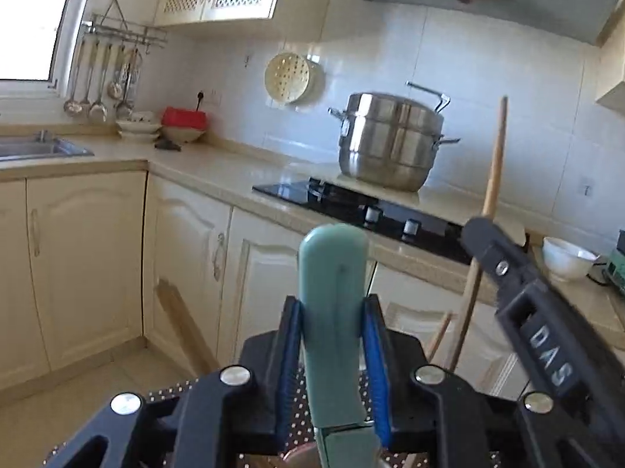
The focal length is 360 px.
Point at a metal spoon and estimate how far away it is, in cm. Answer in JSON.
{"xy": [73, 106], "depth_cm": 117.7}
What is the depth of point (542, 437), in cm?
5.2
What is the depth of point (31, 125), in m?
1.029
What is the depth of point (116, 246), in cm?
103.8
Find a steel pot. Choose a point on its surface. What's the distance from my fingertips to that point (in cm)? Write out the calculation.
Where the fingertips would meet: pixel (328, 311), depth ≈ 13.1 cm
Steel pot: pixel (391, 138), depth ≈ 90.9 cm
Forward = object depth - fingertip depth = 90.9 - 13.1 = 77.8 cm
Right of the fingertips ≈ 16.3 cm
Down from the fingertips ≈ -23.9 cm
Distance = sqrt(forward^2 + right^2 + down^2) = sqrt(77.8^2 + 16.3^2 + (-23.9)^2) = 83.0 cm
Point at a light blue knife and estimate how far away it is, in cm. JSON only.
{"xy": [333, 251], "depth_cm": 11.1}
